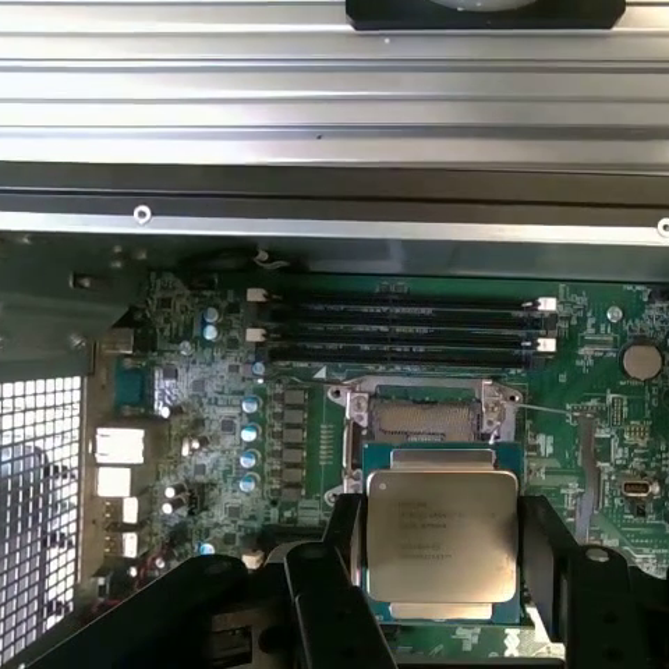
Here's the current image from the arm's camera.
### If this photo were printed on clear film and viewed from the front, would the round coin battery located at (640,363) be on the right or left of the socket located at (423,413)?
right

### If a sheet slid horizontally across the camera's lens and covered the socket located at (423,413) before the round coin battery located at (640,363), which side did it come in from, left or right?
left

